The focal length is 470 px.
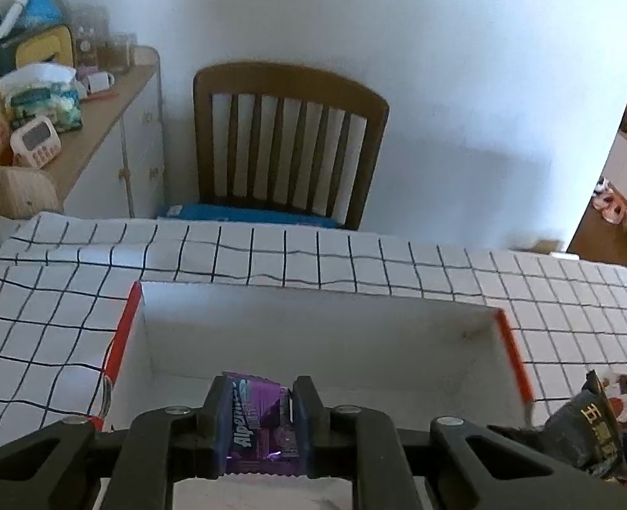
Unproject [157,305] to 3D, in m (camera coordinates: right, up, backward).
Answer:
(-0.112, -0.036, -0.321)

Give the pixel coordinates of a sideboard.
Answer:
(105, 136)

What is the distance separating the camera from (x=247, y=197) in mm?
1175

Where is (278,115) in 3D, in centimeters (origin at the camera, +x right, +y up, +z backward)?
(-7.6, 32.4, -105.1)

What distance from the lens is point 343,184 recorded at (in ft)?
3.606

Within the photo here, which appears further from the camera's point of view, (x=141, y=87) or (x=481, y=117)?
(x=481, y=117)

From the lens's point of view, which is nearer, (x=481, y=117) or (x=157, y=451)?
(x=157, y=451)

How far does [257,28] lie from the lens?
953 millimetres

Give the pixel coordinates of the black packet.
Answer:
[591,435]

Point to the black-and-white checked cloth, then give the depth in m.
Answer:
(30, 310), 0.396 m

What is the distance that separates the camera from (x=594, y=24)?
0.931 m

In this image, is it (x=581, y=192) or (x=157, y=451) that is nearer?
(x=157, y=451)

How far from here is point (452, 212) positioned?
1292 millimetres

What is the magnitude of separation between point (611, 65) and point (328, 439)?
134.2 centimetres

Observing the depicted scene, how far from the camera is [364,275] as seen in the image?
0.503 metres

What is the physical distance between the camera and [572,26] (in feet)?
3.090

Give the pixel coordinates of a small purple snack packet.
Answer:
[261,426]

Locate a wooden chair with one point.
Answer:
(289, 142)

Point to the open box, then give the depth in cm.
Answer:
(323, 317), 33.8 cm

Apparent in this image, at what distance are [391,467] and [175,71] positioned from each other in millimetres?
1084

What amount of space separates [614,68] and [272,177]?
0.998 m

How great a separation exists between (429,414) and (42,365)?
0.340 m

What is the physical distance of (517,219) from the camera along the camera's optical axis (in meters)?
1.317
